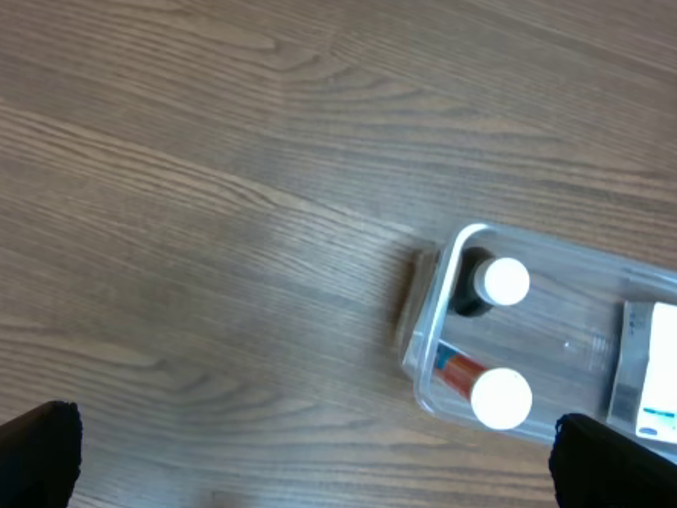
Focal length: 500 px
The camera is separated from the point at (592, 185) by 45 cm.
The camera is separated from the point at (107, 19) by 40 cm.
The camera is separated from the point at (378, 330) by 42 cm.
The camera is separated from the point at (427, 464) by 42 cm.
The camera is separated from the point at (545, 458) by 43 cm.
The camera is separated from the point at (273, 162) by 41 cm.
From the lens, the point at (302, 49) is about 42 cm away.
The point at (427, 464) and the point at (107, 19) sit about 46 cm from each other.
